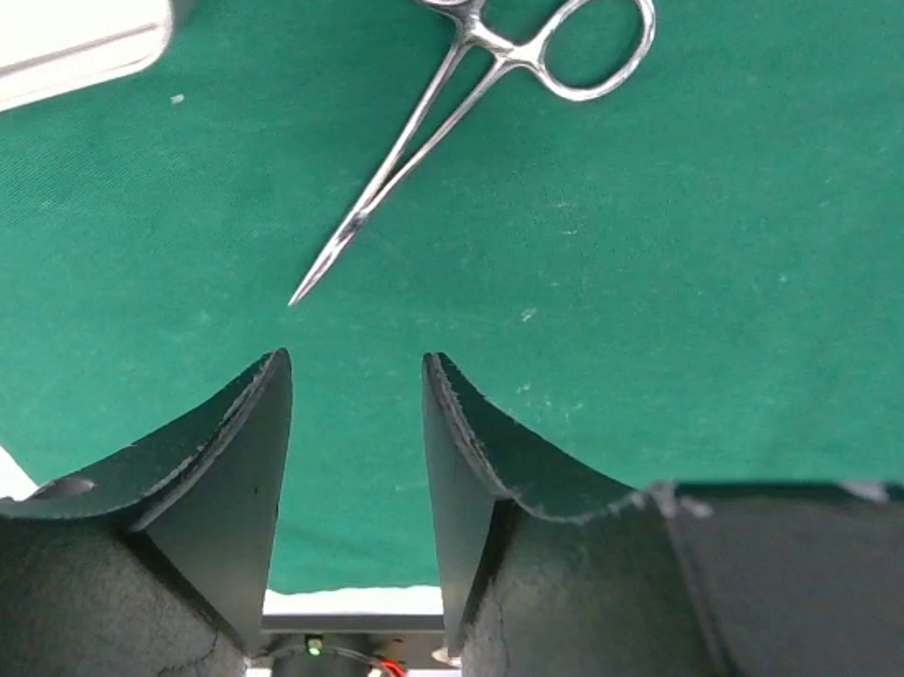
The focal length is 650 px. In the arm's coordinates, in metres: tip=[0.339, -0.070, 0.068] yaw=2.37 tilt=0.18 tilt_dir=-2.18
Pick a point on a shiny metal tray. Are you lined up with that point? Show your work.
Shiny metal tray: pixel (4, 4)
Where the gripper would land: (370, 232)
Gap right in the image ≈ -0.083 m
Gap up in the image ≈ 0.064 m
Image right, in the arm's axes = (cos(yaw), sin(yaw)) = (cos(2.37), sin(2.37)) = (-0.717, 0.697)
Image up, in the arm's axes = (-sin(yaw), cos(yaw)) = (-0.697, -0.717)
Move = gap right × image right + gap up × image up = -0.083 × (-0.717, 0.697) + 0.064 × (-0.697, -0.717) = (0.015, -0.104) m
New position = tip + move = (0.339, -0.070) + (0.015, -0.104) = (0.354, -0.174) m
Length of the move = √(0.015² + (-0.104)²) = 0.105 m
Lined up (within 0.02 m)? 0.105 ≥ 0.02, so no
